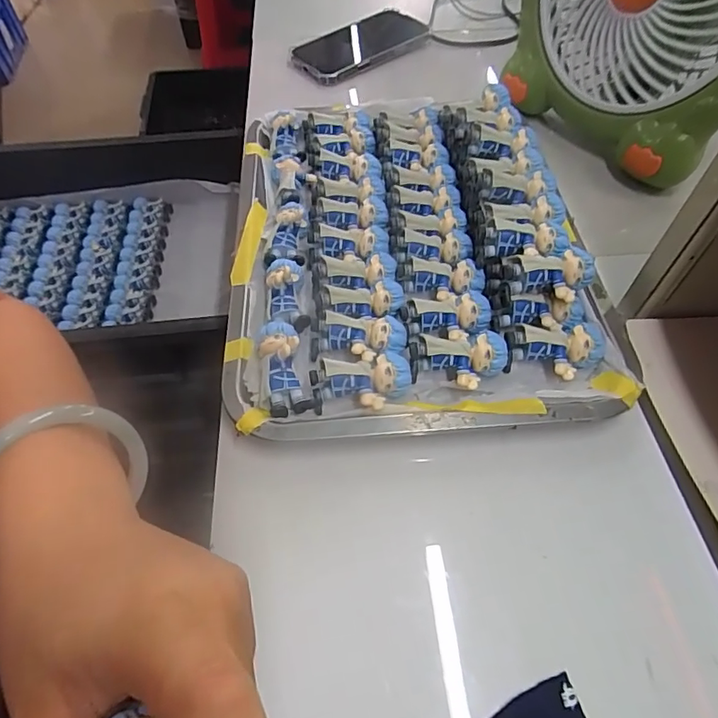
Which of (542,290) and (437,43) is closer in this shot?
(542,290)

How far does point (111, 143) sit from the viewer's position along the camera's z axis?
2.557ft

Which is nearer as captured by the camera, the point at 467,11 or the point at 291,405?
the point at 291,405

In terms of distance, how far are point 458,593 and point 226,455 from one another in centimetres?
15.5

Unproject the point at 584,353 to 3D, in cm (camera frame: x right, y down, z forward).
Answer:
(14.2, -0.4, 31.2)

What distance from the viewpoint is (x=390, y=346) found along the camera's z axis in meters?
0.32

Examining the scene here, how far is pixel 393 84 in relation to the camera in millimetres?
579

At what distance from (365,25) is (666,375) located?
52.6 centimetres

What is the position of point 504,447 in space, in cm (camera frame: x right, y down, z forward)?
(8.9, 5.4, 30.2)

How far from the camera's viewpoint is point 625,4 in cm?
37.8

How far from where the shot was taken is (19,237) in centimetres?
80.4

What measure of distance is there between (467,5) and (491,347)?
0.56m

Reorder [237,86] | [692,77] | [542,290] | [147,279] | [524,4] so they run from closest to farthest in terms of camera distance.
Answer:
[542,290] < [692,77] < [524,4] < [147,279] < [237,86]

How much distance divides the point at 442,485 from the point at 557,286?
14.5 centimetres

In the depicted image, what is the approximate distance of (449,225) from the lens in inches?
14.95

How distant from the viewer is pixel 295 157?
1.413ft

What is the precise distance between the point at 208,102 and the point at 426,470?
134.7 cm

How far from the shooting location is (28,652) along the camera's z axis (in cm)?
13.4

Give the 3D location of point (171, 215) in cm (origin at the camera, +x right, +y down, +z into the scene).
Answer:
(-32.5, -24.9, 85.9)

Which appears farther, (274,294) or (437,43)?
(437,43)

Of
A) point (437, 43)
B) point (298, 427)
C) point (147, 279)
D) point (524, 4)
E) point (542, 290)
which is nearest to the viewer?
point (298, 427)

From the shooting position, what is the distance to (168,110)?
1.35 metres

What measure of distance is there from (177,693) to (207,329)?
500mm
